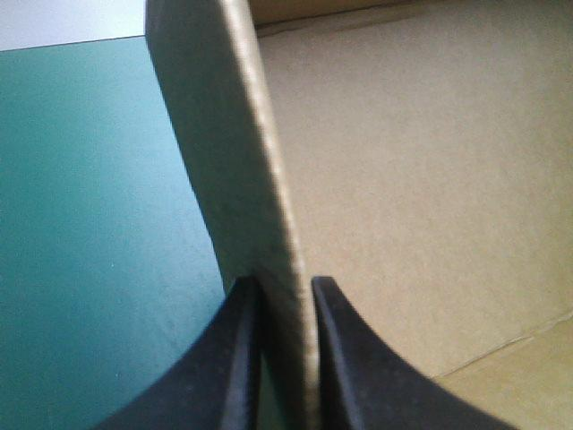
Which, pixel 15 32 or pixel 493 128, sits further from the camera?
pixel 15 32

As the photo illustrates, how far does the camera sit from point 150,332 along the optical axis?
0.30 m

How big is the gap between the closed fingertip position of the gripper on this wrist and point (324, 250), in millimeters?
73

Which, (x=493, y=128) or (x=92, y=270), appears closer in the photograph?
(x=493, y=128)

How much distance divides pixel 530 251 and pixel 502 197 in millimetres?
32

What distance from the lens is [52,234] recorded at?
1.052 ft

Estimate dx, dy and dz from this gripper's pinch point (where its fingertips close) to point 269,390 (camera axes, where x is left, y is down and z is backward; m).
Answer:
(0.005, 0.023, -0.002)

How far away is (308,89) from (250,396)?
5.30 inches

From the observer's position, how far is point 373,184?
7.74 inches

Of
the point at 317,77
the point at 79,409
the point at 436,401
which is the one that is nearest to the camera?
the point at 436,401

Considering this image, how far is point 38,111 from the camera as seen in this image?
1.211 ft

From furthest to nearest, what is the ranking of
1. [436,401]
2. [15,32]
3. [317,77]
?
[15,32] > [317,77] > [436,401]

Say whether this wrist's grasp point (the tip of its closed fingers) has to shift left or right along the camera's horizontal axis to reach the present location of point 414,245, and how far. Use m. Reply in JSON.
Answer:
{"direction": "right", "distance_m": 0.059}

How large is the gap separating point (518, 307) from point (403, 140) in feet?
0.34

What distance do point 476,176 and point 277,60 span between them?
10.8 centimetres

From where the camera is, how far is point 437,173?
0.20 metres

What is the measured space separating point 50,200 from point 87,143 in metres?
0.06

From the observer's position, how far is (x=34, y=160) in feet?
1.14

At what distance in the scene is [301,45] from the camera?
0.605 ft

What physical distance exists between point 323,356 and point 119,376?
23.4 cm

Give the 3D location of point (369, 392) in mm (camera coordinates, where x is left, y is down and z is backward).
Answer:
(-13, 30, -66)

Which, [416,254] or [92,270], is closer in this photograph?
[416,254]

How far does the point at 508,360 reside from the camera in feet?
0.69

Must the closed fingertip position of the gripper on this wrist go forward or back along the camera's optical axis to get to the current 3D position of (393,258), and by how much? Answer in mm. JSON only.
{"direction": "forward", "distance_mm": 81}

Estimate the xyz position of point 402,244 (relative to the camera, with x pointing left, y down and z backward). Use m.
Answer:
(-0.054, 0.023, -0.202)

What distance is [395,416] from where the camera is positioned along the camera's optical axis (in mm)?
60

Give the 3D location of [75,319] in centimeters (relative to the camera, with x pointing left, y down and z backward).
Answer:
(13.6, 8.3, -29.4)
